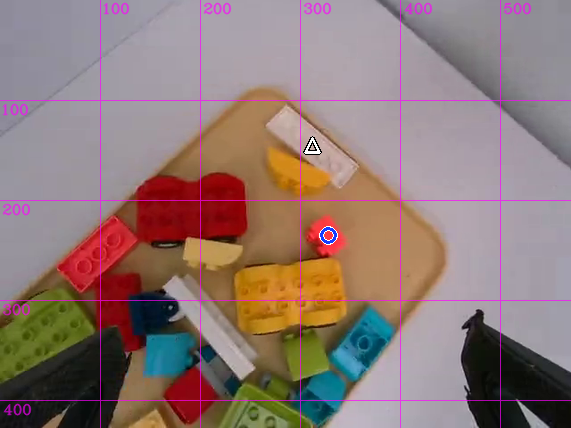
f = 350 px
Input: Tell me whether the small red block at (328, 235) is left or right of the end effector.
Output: right
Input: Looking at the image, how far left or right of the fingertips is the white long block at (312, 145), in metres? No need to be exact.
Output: right 0.02 meters
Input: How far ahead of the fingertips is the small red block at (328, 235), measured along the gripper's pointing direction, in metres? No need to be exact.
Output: 0.20 meters
